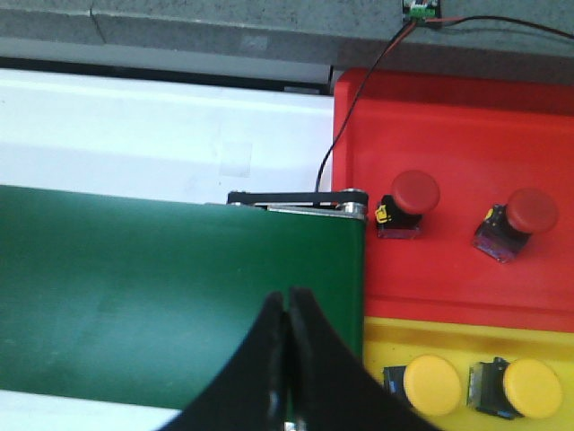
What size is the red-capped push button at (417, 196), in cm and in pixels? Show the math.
True size ≈ 3.6 cm
Edge pixels: (405, 172), (425, 212)
Apparent size = √((425 - 405)² + (212 - 172)²) = 45 px
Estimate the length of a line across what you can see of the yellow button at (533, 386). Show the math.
True size ≈ 3.5 cm
Edge pixels: (514, 406), (551, 369)
Apparent size = √((551 - 514)² + (406 - 369)²) = 52 px
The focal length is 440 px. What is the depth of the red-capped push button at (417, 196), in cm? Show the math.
Depth = focal length × true size / apparent size = 440 × 3.6 / 45 = 35.2 cm
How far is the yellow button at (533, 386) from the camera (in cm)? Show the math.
Depth = focal length × true size / apparent size = 440 × 3.5 / 52 = 29.6 cm
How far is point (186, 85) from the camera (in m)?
0.48
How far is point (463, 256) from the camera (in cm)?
40.1
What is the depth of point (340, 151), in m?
0.41
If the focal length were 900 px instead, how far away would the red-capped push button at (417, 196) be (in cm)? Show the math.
Depth = focal length × true size / apparent size = 900 × 3.6 / 45 = 72.0 cm
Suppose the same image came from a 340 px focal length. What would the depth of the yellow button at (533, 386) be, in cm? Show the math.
Depth = focal length × true size / apparent size = 340 × 3.5 / 52 = 22.9 cm
